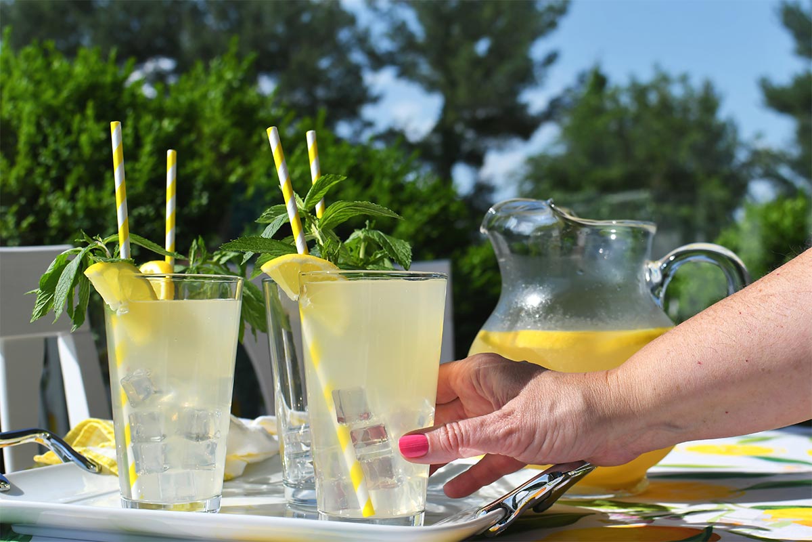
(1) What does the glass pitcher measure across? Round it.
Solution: Something like 0.19 m.
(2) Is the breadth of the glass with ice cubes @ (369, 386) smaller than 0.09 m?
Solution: yep
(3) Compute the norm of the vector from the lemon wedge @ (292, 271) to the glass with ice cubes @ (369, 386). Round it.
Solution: Around 0.08 m.
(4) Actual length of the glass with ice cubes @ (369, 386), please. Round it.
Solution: I'd say 0.14 m.
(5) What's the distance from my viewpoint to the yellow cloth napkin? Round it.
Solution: I'd estimate 0.87 m.
